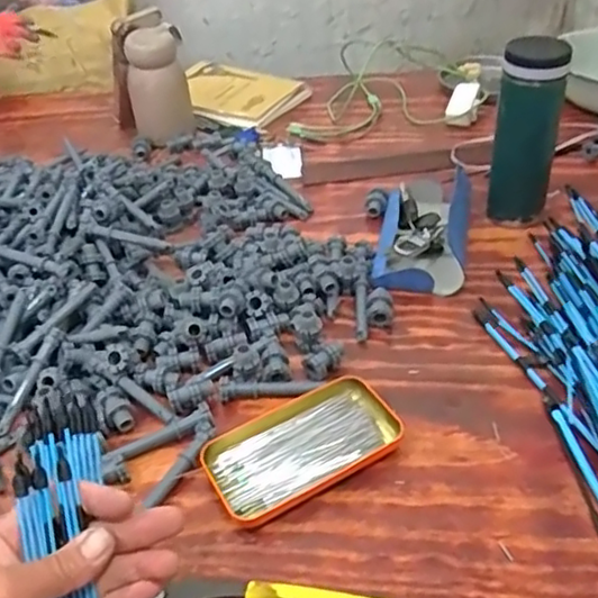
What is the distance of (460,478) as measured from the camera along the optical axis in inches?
19.91

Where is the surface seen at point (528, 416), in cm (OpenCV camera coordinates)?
(18.2, 9.3, 54.6)

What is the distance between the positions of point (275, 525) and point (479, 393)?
20.3 centimetres

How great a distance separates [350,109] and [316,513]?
2.247 feet

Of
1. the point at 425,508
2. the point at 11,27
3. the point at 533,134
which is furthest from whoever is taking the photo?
the point at 11,27

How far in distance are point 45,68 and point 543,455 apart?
1.70m

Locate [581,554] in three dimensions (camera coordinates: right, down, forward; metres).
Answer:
(0.186, 0.168, 0.455)

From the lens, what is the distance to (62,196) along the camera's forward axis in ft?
2.43

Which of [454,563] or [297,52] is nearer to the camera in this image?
[454,563]

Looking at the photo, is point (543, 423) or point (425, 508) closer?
point (425, 508)

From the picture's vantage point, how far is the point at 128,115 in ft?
3.35

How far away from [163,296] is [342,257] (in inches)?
7.12

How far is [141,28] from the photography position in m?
0.94

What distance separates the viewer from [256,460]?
52.3 cm

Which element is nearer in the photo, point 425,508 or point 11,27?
point 425,508

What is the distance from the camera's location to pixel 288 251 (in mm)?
694

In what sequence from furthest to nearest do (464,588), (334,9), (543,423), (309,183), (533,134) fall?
(334,9) > (309,183) > (533,134) > (543,423) > (464,588)

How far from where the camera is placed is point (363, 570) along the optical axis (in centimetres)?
45.6

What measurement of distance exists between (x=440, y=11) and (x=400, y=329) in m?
1.69

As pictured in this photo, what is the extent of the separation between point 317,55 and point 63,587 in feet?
6.54

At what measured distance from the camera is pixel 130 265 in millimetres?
714

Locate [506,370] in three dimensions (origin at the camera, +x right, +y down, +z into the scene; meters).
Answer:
(0.177, 0.061, 0.587)

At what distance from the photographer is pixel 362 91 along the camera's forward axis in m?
1.03
